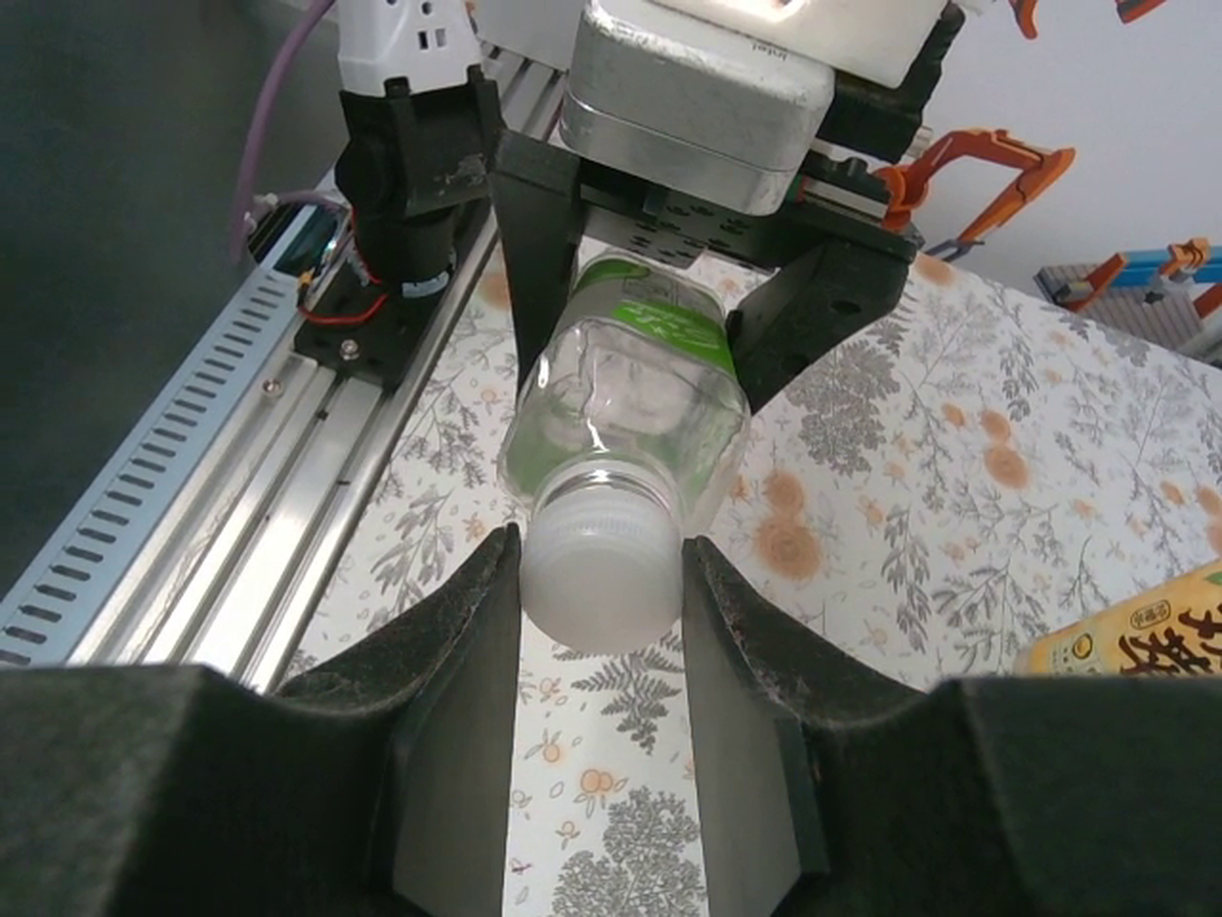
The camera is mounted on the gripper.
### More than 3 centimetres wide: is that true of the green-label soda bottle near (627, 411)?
yep

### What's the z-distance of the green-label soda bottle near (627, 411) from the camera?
18.1 centimetres

